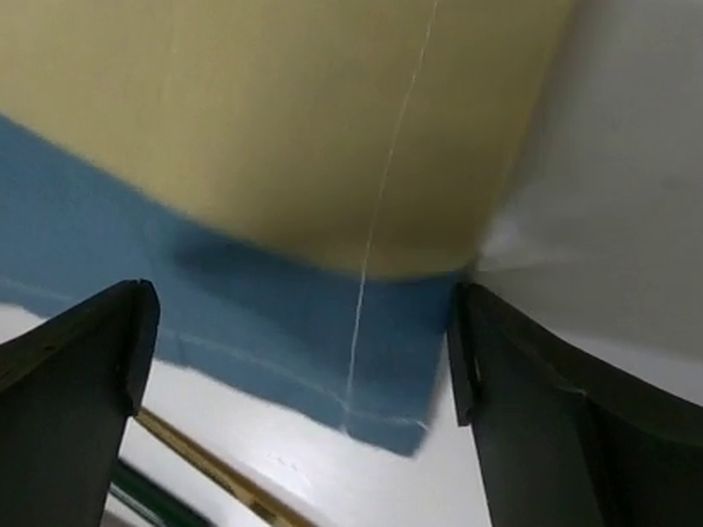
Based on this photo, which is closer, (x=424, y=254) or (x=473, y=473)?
(x=424, y=254)

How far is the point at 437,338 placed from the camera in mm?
160

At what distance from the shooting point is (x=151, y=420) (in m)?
0.252

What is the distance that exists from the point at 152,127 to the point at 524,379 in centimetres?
10.2

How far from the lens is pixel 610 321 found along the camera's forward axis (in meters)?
0.137

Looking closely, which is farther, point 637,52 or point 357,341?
point 357,341

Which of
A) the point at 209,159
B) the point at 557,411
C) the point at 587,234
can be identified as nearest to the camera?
the point at 557,411

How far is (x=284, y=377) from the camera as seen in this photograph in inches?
7.70

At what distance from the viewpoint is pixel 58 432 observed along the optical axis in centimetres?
10.5

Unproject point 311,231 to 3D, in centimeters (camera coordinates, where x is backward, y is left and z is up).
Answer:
(-15.4, 0.9, 0.8)

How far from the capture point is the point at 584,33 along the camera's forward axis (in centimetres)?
10.4

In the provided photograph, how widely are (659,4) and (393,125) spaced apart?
0.050 m

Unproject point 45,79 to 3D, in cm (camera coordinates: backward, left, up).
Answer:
(-16.1, 7.7, 4.6)

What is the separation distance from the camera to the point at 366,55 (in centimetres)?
12.1

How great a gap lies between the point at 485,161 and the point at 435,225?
2.0 centimetres

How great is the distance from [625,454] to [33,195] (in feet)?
0.569

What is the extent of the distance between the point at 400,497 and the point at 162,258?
0.103m

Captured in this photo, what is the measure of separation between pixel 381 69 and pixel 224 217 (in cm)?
5.9

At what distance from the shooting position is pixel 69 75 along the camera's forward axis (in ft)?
0.513

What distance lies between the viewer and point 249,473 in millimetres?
245

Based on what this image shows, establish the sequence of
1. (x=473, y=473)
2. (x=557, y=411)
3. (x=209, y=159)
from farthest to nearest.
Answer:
(x=473, y=473) → (x=209, y=159) → (x=557, y=411)

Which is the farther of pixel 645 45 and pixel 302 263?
pixel 302 263

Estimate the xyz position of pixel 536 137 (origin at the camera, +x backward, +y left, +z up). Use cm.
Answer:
(-11.8, -3.3, 2.2)
